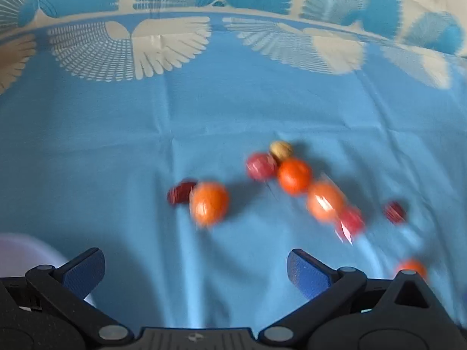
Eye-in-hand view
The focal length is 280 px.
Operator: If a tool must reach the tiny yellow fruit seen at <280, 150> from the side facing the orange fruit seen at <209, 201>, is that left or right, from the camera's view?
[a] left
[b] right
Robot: [a]
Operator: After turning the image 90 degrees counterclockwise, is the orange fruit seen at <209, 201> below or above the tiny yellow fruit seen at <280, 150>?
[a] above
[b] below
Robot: [b]
